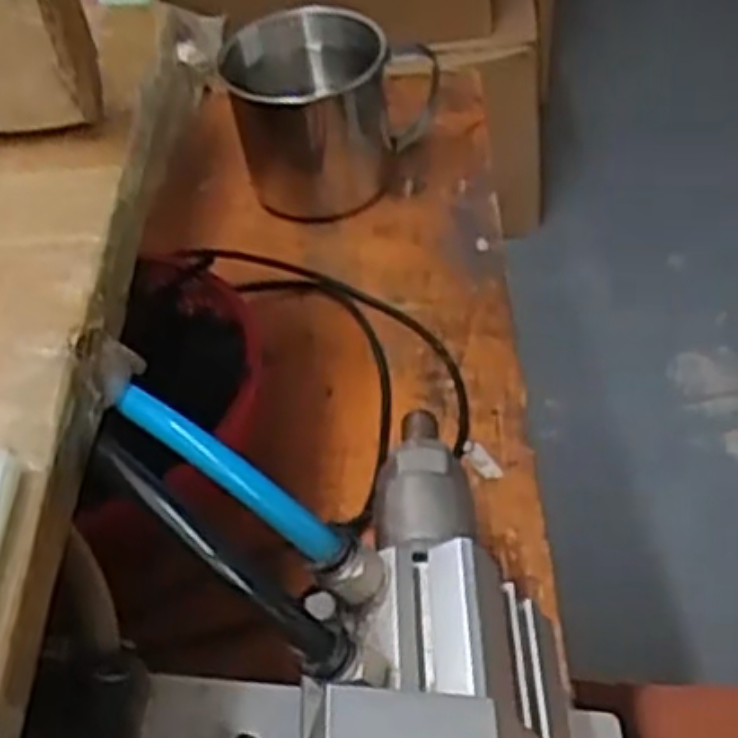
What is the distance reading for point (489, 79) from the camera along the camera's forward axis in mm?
1465

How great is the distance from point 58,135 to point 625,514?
1.112 meters

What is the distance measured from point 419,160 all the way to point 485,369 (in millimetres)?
151

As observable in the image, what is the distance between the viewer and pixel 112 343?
0.266 metres

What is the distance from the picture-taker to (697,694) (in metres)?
0.497

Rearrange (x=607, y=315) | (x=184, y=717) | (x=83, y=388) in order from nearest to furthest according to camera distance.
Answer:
(x=83, y=388) → (x=184, y=717) → (x=607, y=315)

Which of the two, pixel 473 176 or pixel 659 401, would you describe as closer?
pixel 473 176

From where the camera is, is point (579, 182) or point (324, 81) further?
point (579, 182)

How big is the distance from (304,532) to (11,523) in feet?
0.217

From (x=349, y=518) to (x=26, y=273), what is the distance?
169mm

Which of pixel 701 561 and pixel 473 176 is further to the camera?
pixel 701 561

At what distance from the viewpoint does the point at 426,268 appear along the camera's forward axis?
48.7 centimetres

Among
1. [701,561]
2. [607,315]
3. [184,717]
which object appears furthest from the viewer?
[607,315]

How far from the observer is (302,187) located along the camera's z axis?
52.5cm

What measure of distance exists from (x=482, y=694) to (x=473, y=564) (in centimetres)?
3.7

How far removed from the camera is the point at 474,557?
26.6cm

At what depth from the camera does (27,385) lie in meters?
0.246

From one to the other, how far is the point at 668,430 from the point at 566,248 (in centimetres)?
37.9

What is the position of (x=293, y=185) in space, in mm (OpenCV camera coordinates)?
(-35, -86, 527)

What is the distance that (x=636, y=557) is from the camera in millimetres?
1309

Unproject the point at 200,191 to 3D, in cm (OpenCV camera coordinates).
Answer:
(-8.1, -8.6, 54.3)

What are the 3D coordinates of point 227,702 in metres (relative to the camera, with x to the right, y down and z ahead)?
(-0.039, 0.091, 0.296)

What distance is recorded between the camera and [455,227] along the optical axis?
50.5cm
